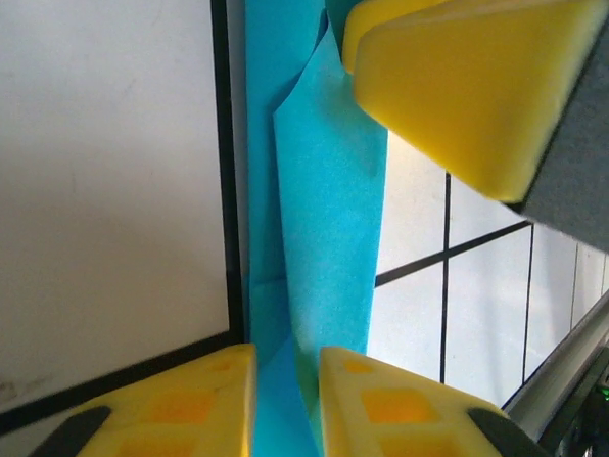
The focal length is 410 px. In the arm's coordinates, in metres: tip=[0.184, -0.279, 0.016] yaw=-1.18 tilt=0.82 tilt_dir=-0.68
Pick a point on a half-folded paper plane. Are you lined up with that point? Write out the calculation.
Half-folded paper plane: pixel (328, 207)
Where the gripper would land, going straight down: (274, 360)
Offset right in the image ≈ 0.015 m
Offset up in the image ≈ 0.036 m
Image right, in the arm's axes = (cos(yaw), sin(yaw)) = (cos(-1.18), sin(-1.18)) = (0.381, -0.925)
Image up, in the arm's axes = (-sin(yaw), cos(yaw)) = (0.925, 0.381)
Move = offset right × image right + offset up × image up = 0.015 × (0.381, -0.925) + 0.036 × (0.925, 0.381) = (0.039, 0.000) m
New position = tip + move = (0.184, -0.279) + (0.039, 0.000) = (0.223, -0.279) m
Distance to move = √(0.039² + 0.000²) = 0.039 m
Lined up (within 0.02 m)? 0.039 ≥ 0.02, so no
